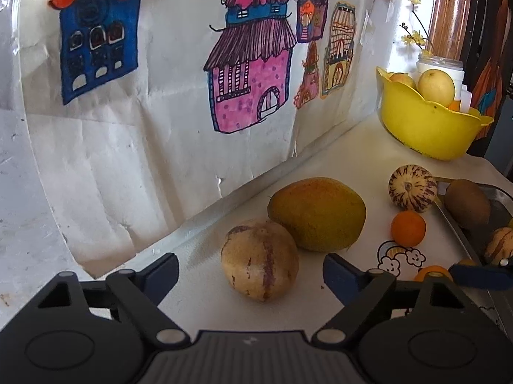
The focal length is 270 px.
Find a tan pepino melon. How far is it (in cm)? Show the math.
Pixel: (259, 259)
Edges: (247, 222), (273, 300)
Apparent span = √((273 − 247)² + (300 − 222)²) = 82 px
Real span ≈ 4.8 cm
Distance = focal length × real span / apparent span = 270 × 4.8 / 82 = 15.8 cm
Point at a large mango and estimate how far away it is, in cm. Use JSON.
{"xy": [316, 213], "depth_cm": 17.4}
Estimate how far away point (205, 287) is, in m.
0.162
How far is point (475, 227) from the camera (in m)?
0.219
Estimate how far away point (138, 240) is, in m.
0.120
